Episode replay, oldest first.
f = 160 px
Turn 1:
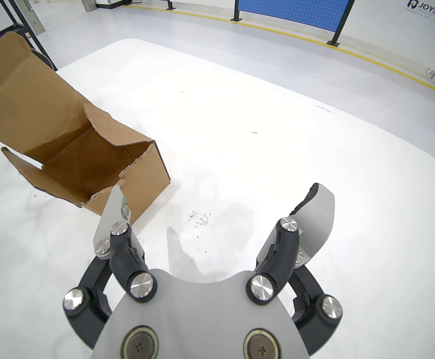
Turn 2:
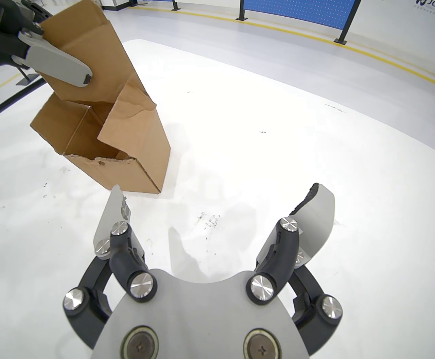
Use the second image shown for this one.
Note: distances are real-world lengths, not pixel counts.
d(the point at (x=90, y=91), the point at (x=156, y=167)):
10.2 cm.
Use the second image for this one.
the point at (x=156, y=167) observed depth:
20.3 cm.
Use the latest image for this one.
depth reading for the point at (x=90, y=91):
15.8 cm.
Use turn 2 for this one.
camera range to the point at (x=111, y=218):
9.5 cm.
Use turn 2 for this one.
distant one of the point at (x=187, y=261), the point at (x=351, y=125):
The point at (x=351, y=125).
